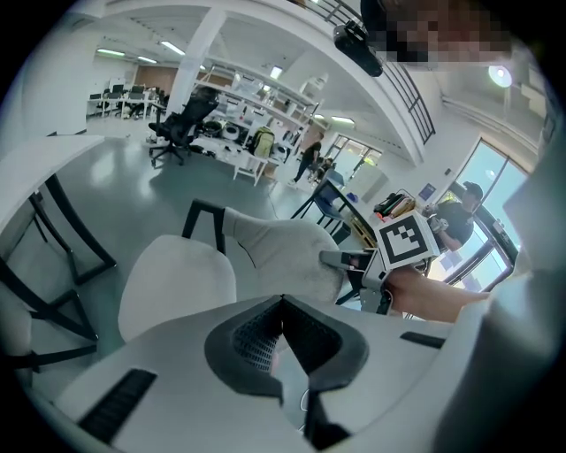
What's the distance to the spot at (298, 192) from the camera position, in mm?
It's about 2859 millimeters away.
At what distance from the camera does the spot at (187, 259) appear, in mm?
Estimated at 446 millimeters.
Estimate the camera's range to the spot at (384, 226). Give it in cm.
Looks like 16.3 centimeters.
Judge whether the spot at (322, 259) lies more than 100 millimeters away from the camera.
Yes.
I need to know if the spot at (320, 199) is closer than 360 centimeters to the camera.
Yes.
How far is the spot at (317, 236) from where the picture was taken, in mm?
325 millimeters, roughly.
